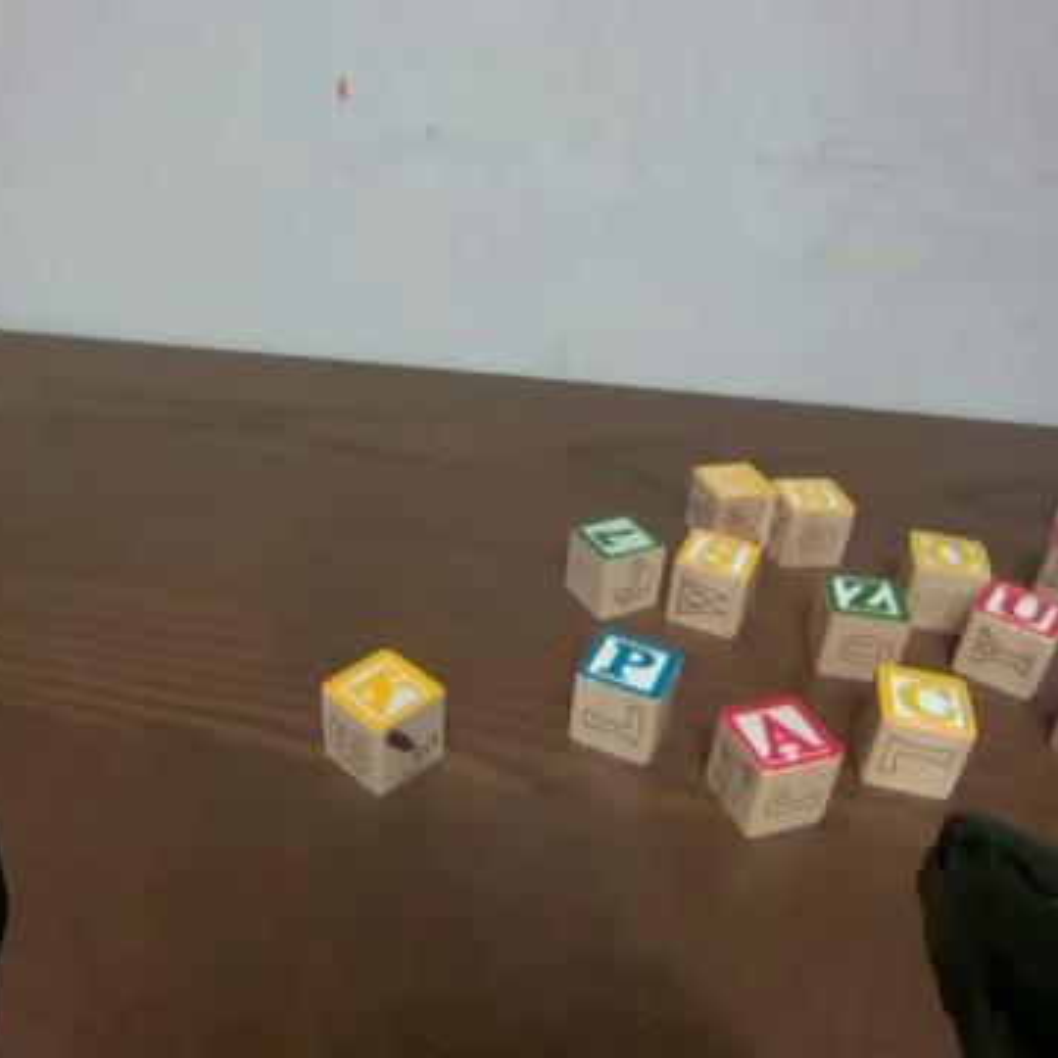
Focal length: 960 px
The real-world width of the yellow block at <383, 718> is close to 47 mm.
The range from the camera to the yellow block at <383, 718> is 303 mm.
